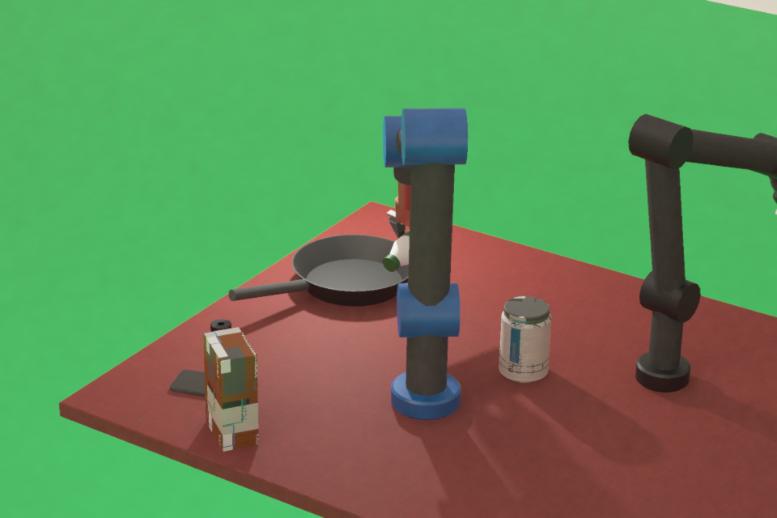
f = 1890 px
Query: Is the pan @ (x=338, y=272) at a shallower depth than the spot at (x=434, y=264)? (Y/N)
Result: N
Query: Compare the depth of the jar @ (x=524, y=339) and the spot at (x=28, y=374); which is closer to the camera?
Result: jar @ (x=524, y=339)
Query: what's the real distance the jar @ (x=524, y=339) to the pan @ (x=338, y=272)
Measure in meters.
Result: 0.53
Query: How far is the box @ (x=231, y=388) from where the picture was taken, in meters?
Result: 3.06
